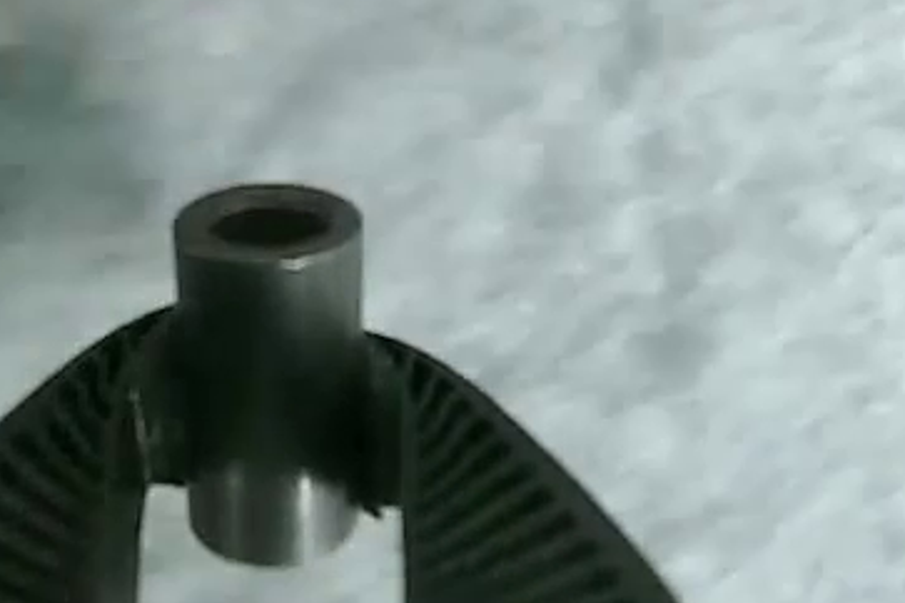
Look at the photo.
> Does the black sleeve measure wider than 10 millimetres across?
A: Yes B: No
A
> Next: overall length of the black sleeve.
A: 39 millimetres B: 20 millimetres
A
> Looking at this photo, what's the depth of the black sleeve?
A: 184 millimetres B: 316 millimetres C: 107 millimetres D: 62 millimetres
C
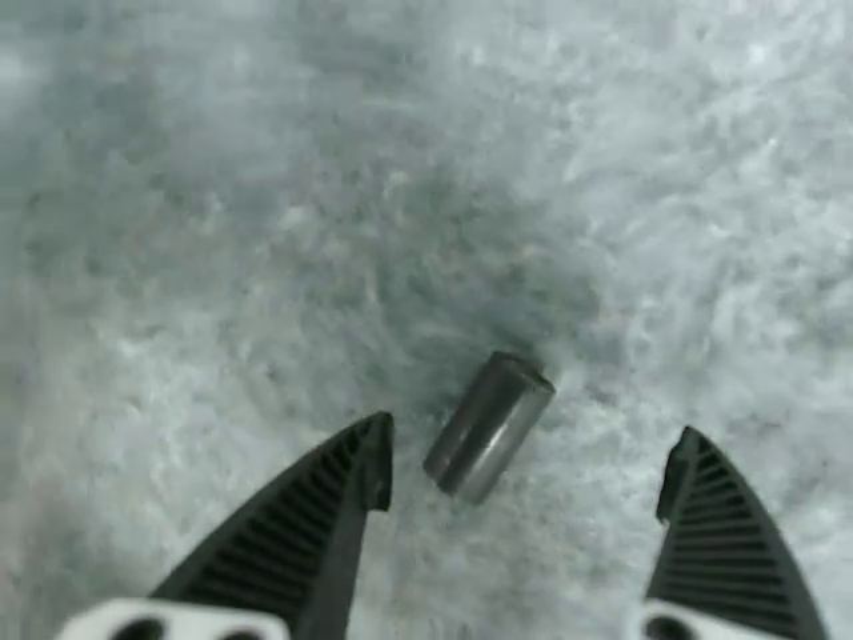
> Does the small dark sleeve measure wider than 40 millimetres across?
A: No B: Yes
A
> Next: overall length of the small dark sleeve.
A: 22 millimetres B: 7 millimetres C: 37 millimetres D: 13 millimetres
C
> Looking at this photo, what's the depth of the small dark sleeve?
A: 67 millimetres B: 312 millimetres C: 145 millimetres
C
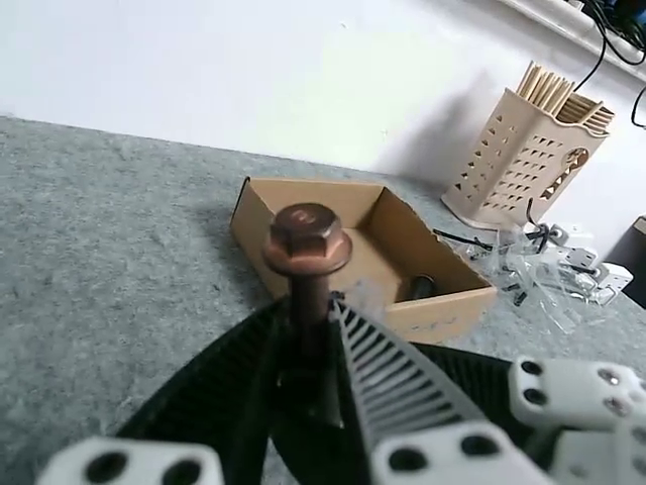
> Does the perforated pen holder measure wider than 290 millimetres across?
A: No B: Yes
A
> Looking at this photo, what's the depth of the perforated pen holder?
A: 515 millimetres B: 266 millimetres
A
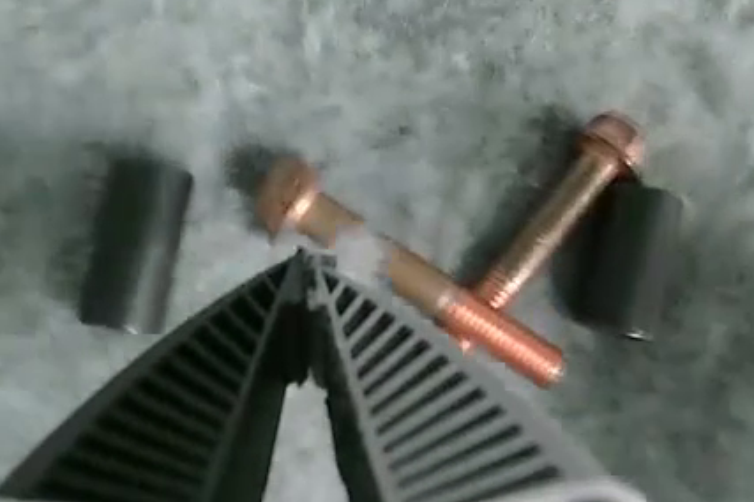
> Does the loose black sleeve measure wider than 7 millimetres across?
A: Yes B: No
A
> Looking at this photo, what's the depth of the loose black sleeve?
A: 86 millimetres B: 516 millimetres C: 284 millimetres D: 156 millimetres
D
